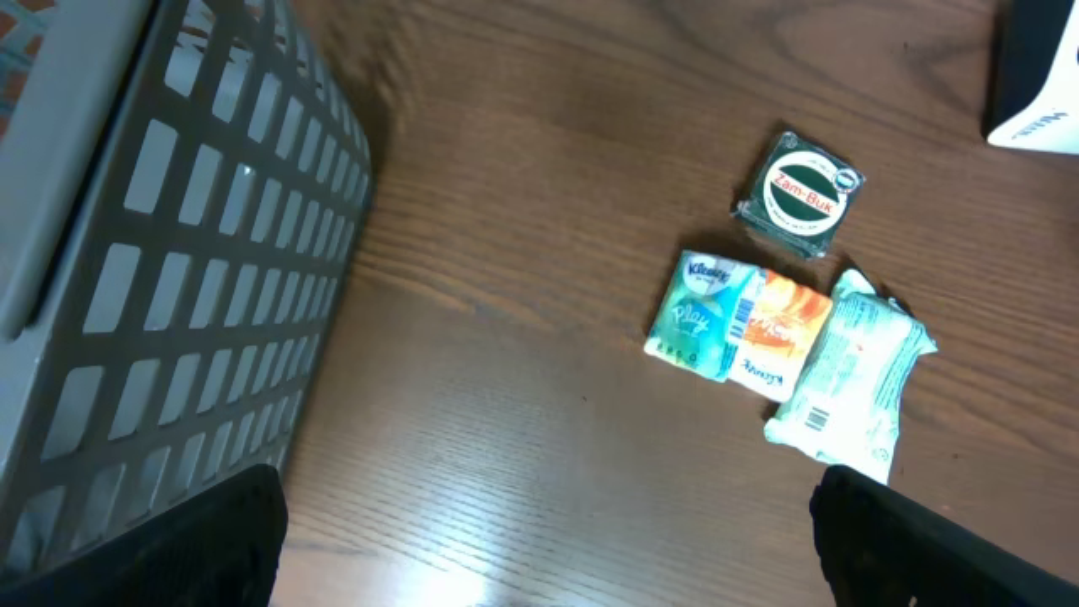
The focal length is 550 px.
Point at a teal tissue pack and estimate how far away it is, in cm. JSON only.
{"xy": [695, 312], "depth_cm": 34.3}
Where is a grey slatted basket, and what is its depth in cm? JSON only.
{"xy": [154, 272], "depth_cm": 17.0}
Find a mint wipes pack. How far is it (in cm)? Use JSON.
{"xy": [847, 380], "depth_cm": 34.9}
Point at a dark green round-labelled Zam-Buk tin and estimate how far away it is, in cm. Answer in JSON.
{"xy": [801, 189], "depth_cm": 35.9}
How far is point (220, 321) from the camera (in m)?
0.22
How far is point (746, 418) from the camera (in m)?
0.38
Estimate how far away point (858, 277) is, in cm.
36.4
